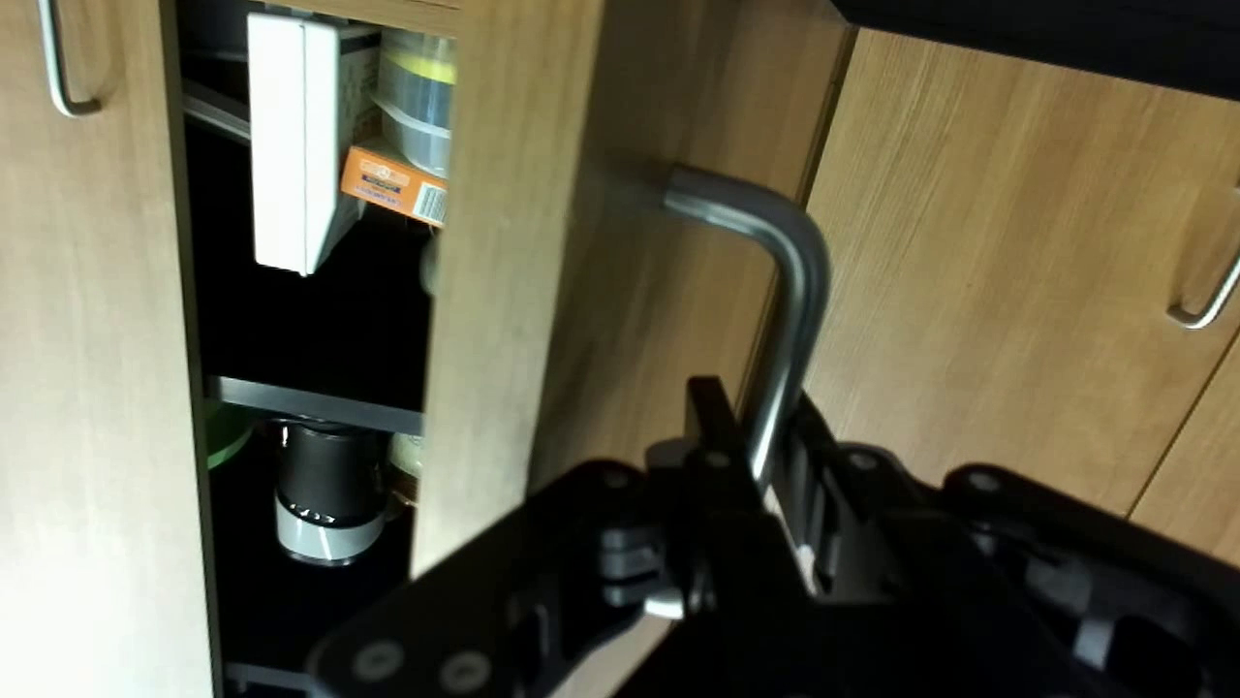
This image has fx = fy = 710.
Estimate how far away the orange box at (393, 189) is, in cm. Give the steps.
Physical size: about 4.1 cm
Opposite edges: (387, 208), (404, 161)
Apparent size = sqrt((404 - 387)^2 + (208 - 161)^2) = 50 px
Distance = focal length * physical size / apparent size = 710 * 4.1 / 50 = 58.2 cm
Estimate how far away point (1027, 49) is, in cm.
46.2
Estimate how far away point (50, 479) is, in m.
0.630
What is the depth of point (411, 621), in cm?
8.7
